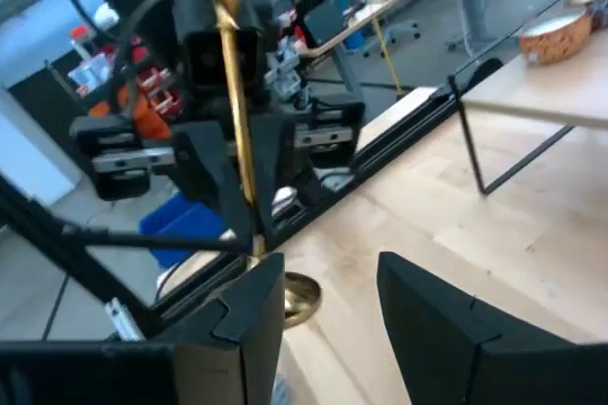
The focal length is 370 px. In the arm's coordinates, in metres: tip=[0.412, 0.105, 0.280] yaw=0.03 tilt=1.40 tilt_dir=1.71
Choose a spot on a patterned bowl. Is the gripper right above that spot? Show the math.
Patterned bowl: pixel (555, 35)
Where the gripper would land: below the image
Error right in the image ≈ 0.227 m
Error up in the image ≈ 0.319 m
Image right, in the arm's axes = (cos(yaw), sin(yaw)) = (cos(0.03), sin(0.03)) = (1.000, 0.030)
Image up, in the arm's axes = (-sin(yaw), cos(yaw)) = (-0.030, 1.000)
Move = error right × image right + error up × image up = 0.227 × (1.000, 0.030) + 0.319 × (-0.030, 1.000) = (0.217, 0.326) m
New position = tip + move = (0.412, 0.105) + (0.217, 0.326) = (0.629, 0.431) m
Distance to move = √(0.217² + 0.326²) = 0.392 m
Lined up (within 0.02 m)? 0.392 ≥ 0.02, so no
